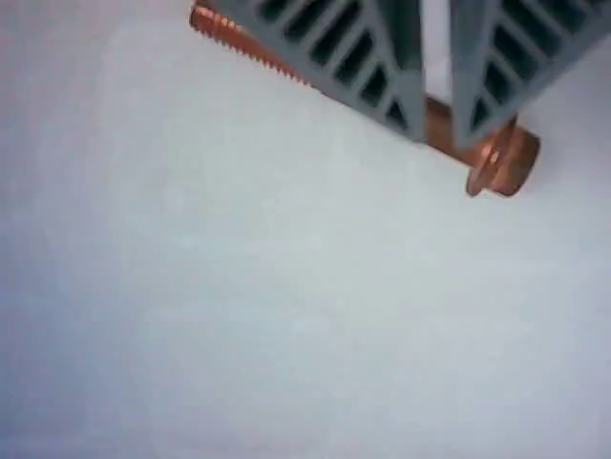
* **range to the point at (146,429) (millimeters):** 176
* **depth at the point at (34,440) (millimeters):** 175
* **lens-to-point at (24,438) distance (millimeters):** 175
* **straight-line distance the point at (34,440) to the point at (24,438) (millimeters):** 5
